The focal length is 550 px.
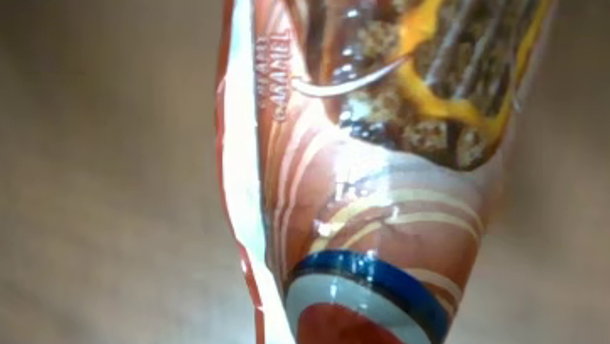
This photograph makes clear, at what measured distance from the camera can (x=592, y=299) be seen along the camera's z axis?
0.658ft

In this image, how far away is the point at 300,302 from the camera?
70mm

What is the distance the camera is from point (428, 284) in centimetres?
6.6

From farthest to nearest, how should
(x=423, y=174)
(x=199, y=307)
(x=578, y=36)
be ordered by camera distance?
(x=199, y=307) → (x=578, y=36) → (x=423, y=174)

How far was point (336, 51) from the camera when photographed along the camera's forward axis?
67 mm

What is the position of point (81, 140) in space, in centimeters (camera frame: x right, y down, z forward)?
(-9.9, -1.4, 25.1)

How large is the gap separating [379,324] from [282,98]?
1.23 inches

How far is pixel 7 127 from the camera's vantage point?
0.26 m

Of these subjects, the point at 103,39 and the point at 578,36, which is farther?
the point at 103,39

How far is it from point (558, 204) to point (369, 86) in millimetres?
167

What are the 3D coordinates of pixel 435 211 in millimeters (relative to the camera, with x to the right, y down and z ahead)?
(16, 5, 65)

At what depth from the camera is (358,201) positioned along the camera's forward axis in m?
0.07

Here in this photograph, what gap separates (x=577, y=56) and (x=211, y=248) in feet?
0.55

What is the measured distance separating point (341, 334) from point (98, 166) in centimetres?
20.7

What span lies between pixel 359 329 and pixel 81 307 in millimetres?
215

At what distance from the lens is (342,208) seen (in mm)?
67

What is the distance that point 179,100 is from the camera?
24.1cm

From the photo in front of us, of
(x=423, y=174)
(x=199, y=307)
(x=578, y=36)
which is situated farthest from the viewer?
(x=199, y=307)

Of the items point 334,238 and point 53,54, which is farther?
point 53,54

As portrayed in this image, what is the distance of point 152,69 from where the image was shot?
0.24 metres

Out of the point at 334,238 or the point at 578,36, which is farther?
the point at 578,36

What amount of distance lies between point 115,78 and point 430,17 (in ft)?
0.69

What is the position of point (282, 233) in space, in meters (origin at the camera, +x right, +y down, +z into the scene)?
(-0.003, 0.008, 0.072)
